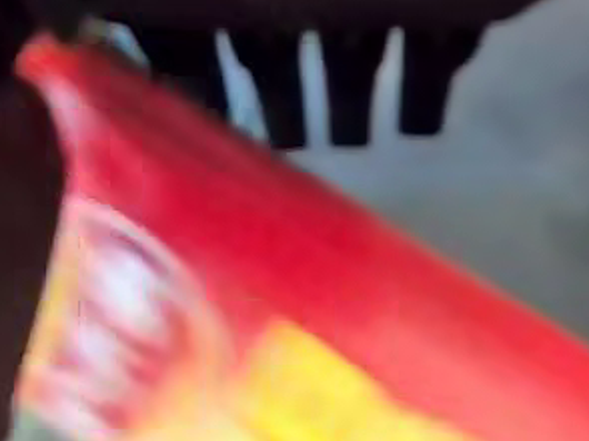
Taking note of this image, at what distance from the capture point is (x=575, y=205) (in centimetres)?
24.8

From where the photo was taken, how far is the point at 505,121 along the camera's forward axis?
256mm

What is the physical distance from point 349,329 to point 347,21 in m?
0.056

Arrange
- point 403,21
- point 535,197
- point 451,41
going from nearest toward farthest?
point 403,21, point 451,41, point 535,197

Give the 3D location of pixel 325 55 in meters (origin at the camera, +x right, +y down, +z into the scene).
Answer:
(0.006, -0.031, 0.111)

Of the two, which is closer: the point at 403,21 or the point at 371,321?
the point at 403,21

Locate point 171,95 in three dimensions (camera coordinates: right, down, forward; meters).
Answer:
(-0.022, -0.023, 0.107)

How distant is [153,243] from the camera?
10.8cm

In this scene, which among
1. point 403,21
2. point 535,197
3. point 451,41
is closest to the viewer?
point 403,21

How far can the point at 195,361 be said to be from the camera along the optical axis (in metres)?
0.112

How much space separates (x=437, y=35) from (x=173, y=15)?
49 millimetres

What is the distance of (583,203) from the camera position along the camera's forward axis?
0.247 m

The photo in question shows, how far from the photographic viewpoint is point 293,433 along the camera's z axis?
111mm

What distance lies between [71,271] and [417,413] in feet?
0.224

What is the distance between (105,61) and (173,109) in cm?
1.6

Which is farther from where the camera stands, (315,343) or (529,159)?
(529,159)

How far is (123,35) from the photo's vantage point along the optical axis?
11.2 cm

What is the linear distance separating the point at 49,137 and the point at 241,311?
0.046m

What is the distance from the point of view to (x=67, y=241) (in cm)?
11.1

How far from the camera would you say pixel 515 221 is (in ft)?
0.837

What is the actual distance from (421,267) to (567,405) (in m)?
0.036

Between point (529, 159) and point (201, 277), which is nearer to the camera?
point (201, 277)

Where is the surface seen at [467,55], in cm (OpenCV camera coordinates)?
(3.3, -3.2, 11.2)
